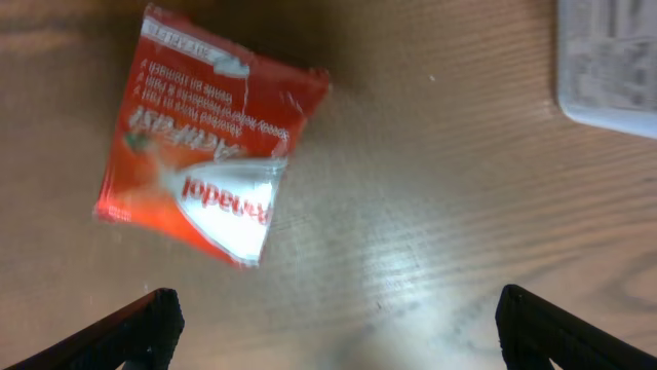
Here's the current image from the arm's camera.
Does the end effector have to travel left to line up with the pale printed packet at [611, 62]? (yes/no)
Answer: No.
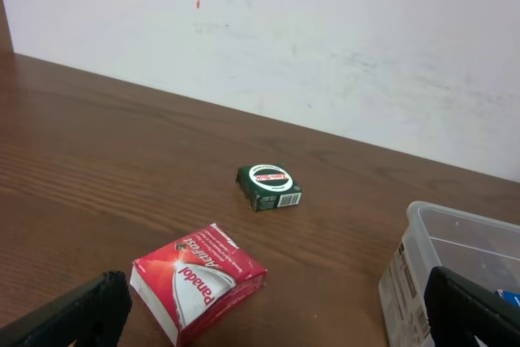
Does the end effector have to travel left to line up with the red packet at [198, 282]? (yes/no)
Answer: Yes.
